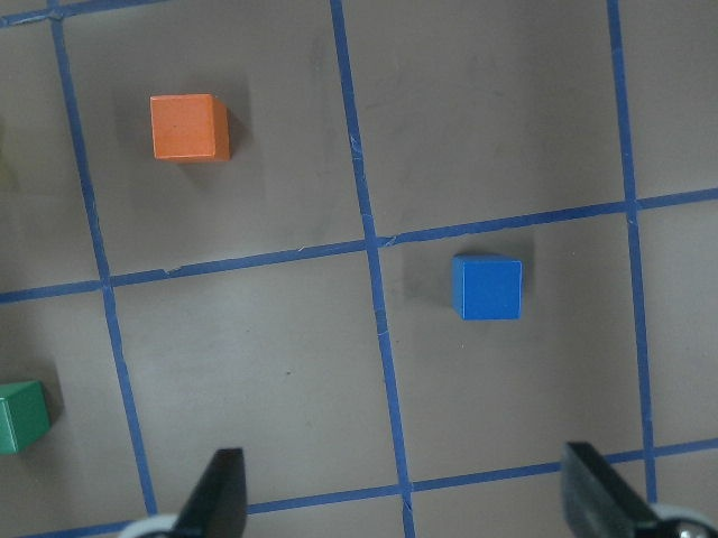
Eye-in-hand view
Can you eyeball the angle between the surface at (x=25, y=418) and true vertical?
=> 1 degree.
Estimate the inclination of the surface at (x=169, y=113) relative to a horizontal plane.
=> 2 degrees.
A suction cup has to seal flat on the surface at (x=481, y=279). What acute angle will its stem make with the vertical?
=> 2 degrees.
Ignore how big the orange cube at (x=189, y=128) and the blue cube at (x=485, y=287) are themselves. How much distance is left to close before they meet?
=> 20.8 cm.
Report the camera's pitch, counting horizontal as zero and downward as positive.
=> 83 degrees.
